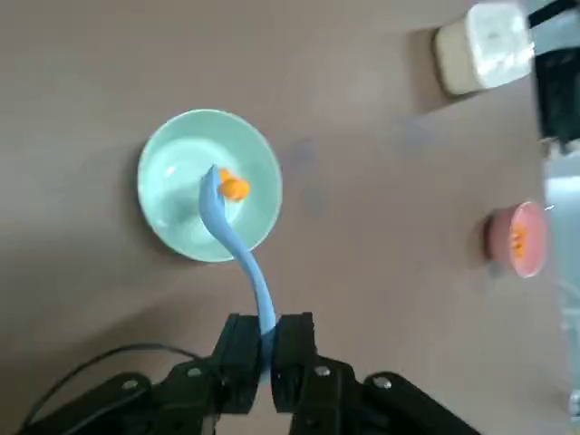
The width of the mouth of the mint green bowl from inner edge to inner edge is 4 inches.
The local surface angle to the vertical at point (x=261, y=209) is 18 deg.
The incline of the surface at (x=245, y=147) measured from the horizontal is 70 deg.
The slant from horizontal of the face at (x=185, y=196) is 1 deg.
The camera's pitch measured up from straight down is 36 deg.
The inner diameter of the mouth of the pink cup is 5 inches.
